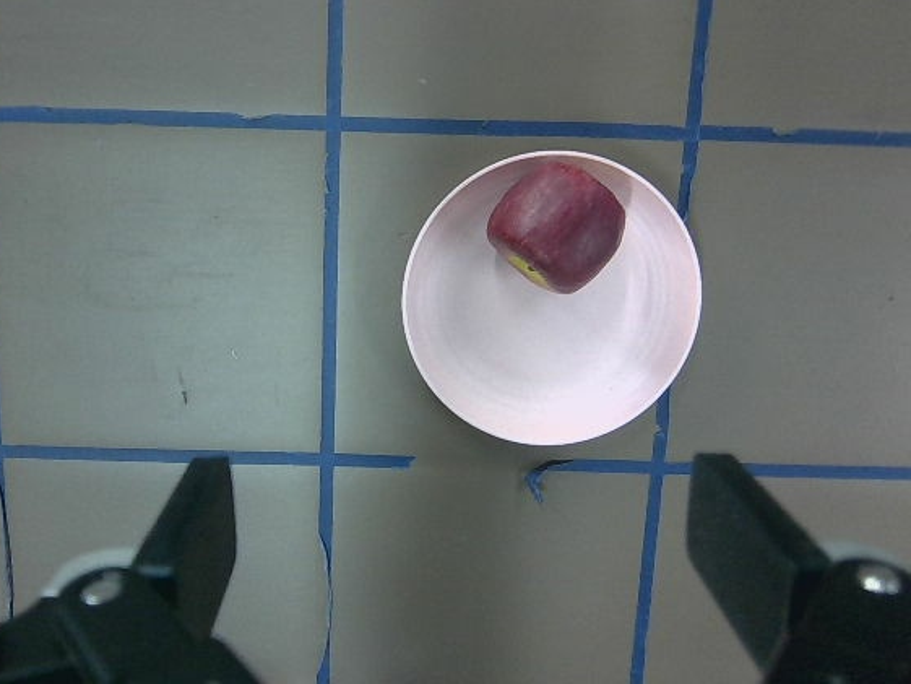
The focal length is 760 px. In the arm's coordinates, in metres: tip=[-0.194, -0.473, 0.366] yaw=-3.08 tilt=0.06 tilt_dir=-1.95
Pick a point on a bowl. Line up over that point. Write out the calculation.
Bowl: at (538, 366)
Going straight down, the gripper lands at: (422, 269)
Error right in the picture ≈ 0.080 m
Error up in the picture ≈ -0.071 m
Picture right, in the arm's axes = (cos(yaw), sin(yaw)) = (cos(-3.08), sin(-3.08)) = (-0.998, -0.062)
Picture up, in the arm's axes = (-sin(yaw), cos(yaw)) = (0.062, -0.998)
Move = error right × picture right + error up × picture up = 0.080 × (-0.998, -0.062) + (-0.071) × (0.062, -0.998) = (-0.084, 0.066) m
Target = tip + move = (-0.194, -0.473) + (-0.084, 0.066) = (-0.278, -0.407) m
Length of the move = √((-0.084)² + 0.066²) = 0.107 m
Already lined up (within 0.02 m)? 0.107 ≥ 0.02, so no
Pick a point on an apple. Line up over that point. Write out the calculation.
Apple: at (559, 221)
Going straight down, the gripper lands at: (422, 269)
Error right in the picture ≈ 0.079 m
Error up in the picture ≈ 0.033 m
Picture right, in the arm's axes = (cos(yaw), sin(yaw)) = (cos(-3.08), sin(-3.08)) = (-0.998, -0.062)
Picture up, in the arm's axes = (-sin(yaw), cos(yaw)) = (0.062, -0.998)
Move = error right × picture right + error up × picture up = 0.079 × (-0.998, -0.062) + 0.033 × (0.062, -0.998) = (-0.077, -0.038) m
Target = tip + move = (-0.194, -0.473) + (-0.077, -0.038) = (-0.271, -0.511) m
Length of the move = √((-0.077)² + (-0.038)²) = 0.086 m
Already lined up (within 0.02 m)? 0.086 ≥ 0.02, so no
